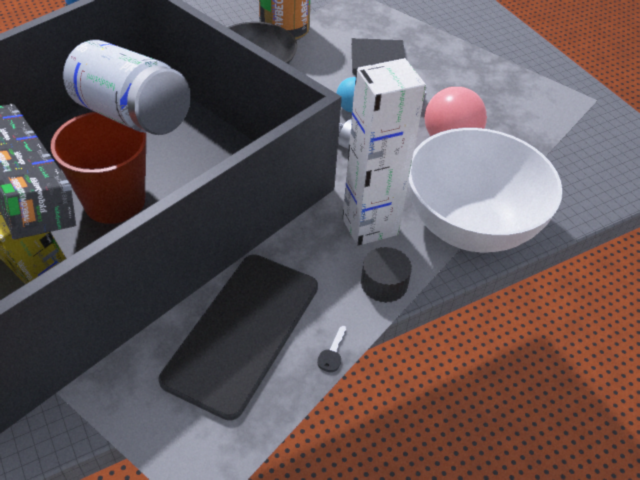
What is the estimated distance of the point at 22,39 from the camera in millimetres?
706

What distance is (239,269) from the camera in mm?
656

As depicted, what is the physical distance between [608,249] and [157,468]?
1.476 m

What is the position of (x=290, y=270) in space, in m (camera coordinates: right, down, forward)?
(-0.027, 0.028, 0.658)

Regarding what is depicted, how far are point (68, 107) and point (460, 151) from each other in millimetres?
435

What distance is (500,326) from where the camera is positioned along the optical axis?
1580 millimetres

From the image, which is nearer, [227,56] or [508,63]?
[227,56]

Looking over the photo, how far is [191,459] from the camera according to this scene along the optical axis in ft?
1.778

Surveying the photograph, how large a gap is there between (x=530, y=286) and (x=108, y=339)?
1.263 meters

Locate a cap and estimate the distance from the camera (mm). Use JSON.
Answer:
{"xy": [385, 274], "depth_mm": 635}

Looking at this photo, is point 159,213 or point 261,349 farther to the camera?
point 261,349

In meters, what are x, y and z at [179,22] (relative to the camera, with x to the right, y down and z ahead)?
(-0.150, -0.232, 0.758)

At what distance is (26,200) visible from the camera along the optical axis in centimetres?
52.1

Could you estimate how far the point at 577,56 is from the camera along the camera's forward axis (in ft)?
7.532

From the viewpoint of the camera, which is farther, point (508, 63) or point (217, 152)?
point (508, 63)

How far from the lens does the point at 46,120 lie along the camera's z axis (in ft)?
2.565

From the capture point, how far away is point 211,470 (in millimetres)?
537

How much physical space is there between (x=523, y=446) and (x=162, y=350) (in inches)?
39.43

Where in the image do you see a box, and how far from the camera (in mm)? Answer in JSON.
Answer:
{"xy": [381, 148], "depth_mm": 602}
